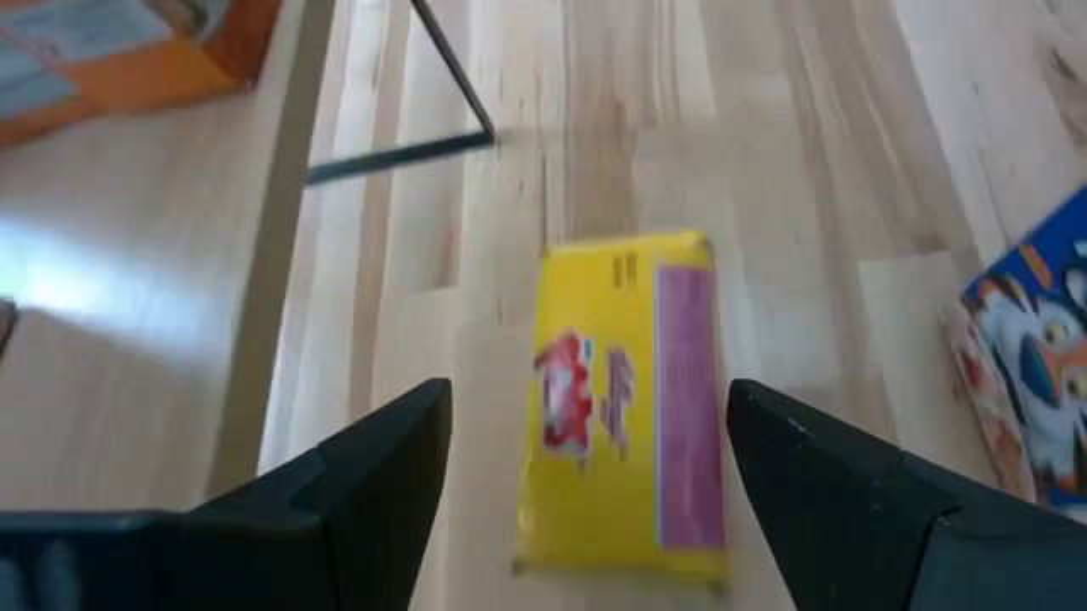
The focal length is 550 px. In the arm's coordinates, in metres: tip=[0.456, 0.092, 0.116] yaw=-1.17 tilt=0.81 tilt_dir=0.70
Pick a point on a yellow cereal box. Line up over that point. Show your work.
Yellow cereal box: pixel (620, 501)
Going straight down, the gripper lands at: (598, 406)
Error right in the picture ≈ 0.004 m
Error up in the picture ≈ -0.019 m
Picture right, in the arm's axes = (cos(yaw), sin(yaw)) = (cos(-1.17), sin(-1.17)) = (0.390, -0.921)
Picture up, in the arm's axes = (-sin(yaw), cos(yaw)) = (0.921, 0.390)
Move = error right · picture right + error up · picture up = 0.004 · (0.390, -0.921) + (-0.019) · (0.921, 0.390) = (-0.016, -0.011) m
Goal = tip + move = (0.456, 0.092) + (-0.016, -0.011) = (0.440, 0.081) m
Distance to move = √((-0.016)² + (-0.011)²) = 0.019 m
Lined up already (within 0.02 m)? 0.019 < 0.02, so yes
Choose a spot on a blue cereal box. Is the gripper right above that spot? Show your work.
Blue cereal box: pixel (1016, 328)
Going straight down, the gripper lands at: (598, 406)
Error right in the picture ≈ 0.111 m
Error up in the picture ≈ 0.034 m
Picture right, in the arm's axes = (cos(yaw), sin(yaw)) = (cos(-1.17), sin(-1.17)) = (0.390, -0.921)
Picture up, in the arm's axes = (-sin(yaw), cos(yaw)) = (0.921, 0.390)
Move = error right · picture right + error up · picture up = 0.111 · (0.390, -0.921) + 0.034 · (0.921, 0.390) = (0.075, -0.089) m
Goal = tip + move = (0.456, 0.092) + (0.075, -0.089) = (0.531, 0.003) m
Distance to move = √(0.075² + (-0.089)²) = 0.116 m
Lined up (within 0.02 m)? 0.116 ≥ 0.02, so no
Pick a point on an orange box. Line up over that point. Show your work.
Orange box: pixel (138, 56)
Going straight down, the gripper lands at: (598, 406)
Error right in the picture ≈ -0.094 m
Error up in the picture ≈ 0.077 m
Picture right, in the arm's axes = (cos(yaw), sin(yaw)) = (cos(-1.17), sin(-1.17)) = (0.390, -0.921)
Picture up, in the arm's axes = (-sin(yaw), cos(yaw)) = (0.921, 0.390)
Move = error right · picture right + error up · picture up = -0.094 · (0.390, -0.921) + 0.077 · (0.921, 0.390) = (0.034, 0.117) m
Goal = tip + move = (0.456, 0.092) + (0.034, 0.117) = (0.490, 0.209) m
Distance to move = √(0.034² + 0.117²) = 0.122 m
Lined up already (within 0.02 m)? 0.122 ≥ 0.02, so no
